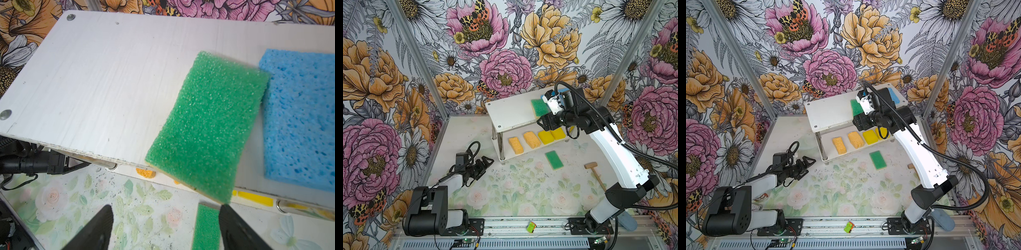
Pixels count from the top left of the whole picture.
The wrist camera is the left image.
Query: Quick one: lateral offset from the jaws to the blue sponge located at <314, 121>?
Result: My estimate is 0.120 metres to the right.
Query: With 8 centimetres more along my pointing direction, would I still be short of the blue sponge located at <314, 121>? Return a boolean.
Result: false
